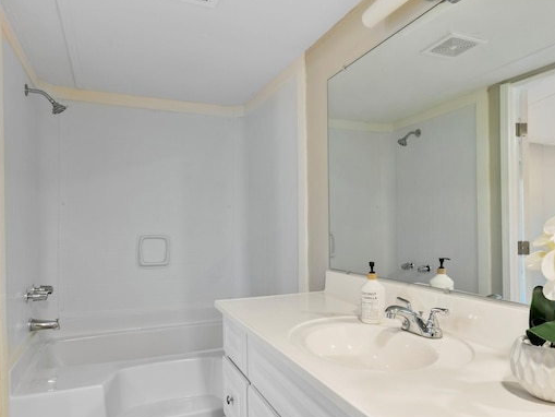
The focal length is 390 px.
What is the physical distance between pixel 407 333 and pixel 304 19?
141cm

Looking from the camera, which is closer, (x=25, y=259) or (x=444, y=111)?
(x=444, y=111)

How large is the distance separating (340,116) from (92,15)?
118cm

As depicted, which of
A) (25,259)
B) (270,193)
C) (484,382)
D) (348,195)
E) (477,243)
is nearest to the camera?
(484,382)

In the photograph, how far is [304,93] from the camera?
220cm

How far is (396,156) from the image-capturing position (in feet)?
5.00

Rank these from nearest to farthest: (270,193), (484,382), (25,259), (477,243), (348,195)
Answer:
1. (484,382)
2. (477,243)
3. (348,195)
4. (25,259)
5. (270,193)

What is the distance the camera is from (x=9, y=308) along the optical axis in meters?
1.81

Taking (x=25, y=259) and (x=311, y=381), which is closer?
(x=311, y=381)

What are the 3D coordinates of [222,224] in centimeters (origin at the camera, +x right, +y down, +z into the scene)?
(-43, 13, 315)

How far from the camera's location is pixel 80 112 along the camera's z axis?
2812 millimetres

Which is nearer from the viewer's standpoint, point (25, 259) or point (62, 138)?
point (25, 259)

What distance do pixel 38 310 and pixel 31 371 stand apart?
1.79 ft

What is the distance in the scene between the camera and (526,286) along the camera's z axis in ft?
3.16

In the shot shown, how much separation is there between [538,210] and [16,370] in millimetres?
2224

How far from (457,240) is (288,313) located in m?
0.65

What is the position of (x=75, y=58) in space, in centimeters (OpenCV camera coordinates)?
(-110, -82, 227)

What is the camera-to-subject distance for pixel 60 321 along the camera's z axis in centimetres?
268

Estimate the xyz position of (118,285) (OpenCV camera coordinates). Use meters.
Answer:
(-1.12, 0.55, 2.84)

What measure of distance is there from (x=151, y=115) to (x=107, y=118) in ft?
0.96

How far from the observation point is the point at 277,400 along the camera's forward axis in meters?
1.09

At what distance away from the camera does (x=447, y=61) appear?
1.27 meters

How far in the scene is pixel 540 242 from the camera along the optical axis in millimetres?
712
